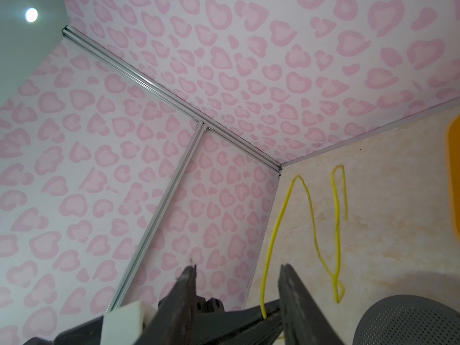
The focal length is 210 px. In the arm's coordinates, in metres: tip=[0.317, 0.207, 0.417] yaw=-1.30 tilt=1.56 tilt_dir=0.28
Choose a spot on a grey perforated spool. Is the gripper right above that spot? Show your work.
Grey perforated spool: at (405, 319)
Where the gripper would land: right of the picture
Offset right in the picture ≈ -0.070 m
Offset up in the picture ≈ 0.106 m
Picture right, in the arm's axes = (cos(yaw), sin(yaw)) = (cos(-1.30), sin(-1.30)) = (0.267, -0.964)
Picture up, in the arm's axes = (-sin(yaw), cos(yaw)) = (0.964, 0.267)
Move = offset right * picture right + offset up * picture up = -0.070 * (0.267, -0.964) + 0.106 * (0.964, 0.267) = (0.083, 0.096) m
Target = tip + move = (0.317, 0.207) + (0.083, 0.096) = (0.400, 0.303) m
Distance to move = sqrt(0.083^2 + 0.096^2) = 0.127 m
Lined up (within 0.02 m)? 0.127 >= 0.02, so no
